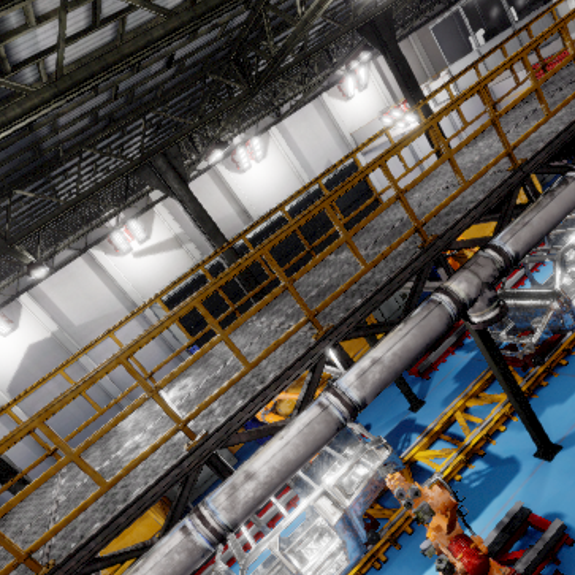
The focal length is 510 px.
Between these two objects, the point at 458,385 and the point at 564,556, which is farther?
the point at 458,385

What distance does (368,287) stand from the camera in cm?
689

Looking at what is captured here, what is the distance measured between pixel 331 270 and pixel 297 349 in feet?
9.48

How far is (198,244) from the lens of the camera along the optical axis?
97.9ft

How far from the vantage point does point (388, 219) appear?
9798 mm

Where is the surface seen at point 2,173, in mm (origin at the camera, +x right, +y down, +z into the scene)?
(-6007, -2331, 12180)

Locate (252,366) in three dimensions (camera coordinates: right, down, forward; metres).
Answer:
(-0.39, 0.97, 6.09)

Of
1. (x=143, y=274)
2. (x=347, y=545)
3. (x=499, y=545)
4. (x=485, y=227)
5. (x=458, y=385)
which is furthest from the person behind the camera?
(x=143, y=274)

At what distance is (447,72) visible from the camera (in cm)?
2351

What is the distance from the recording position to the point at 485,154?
9.51m

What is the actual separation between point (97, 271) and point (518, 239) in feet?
81.6

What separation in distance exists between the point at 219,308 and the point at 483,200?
1419 cm

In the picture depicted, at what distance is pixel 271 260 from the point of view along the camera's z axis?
20.3 feet

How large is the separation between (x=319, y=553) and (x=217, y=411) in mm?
4077

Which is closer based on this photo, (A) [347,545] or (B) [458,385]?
(A) [347,545]

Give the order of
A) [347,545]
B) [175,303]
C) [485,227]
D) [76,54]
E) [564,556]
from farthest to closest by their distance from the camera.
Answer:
[175,303] > [485,227] > [76,54] > [347,545] > [564,556]

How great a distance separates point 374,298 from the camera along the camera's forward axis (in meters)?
6.63

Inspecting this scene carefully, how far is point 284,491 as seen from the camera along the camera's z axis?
1153cm

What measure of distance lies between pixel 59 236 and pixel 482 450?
931 inches

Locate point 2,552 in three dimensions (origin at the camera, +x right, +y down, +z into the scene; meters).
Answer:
(-3.70, 3.50, 6.79)

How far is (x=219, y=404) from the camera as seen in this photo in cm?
650

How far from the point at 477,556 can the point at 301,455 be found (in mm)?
2476

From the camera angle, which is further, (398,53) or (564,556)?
(398,53)
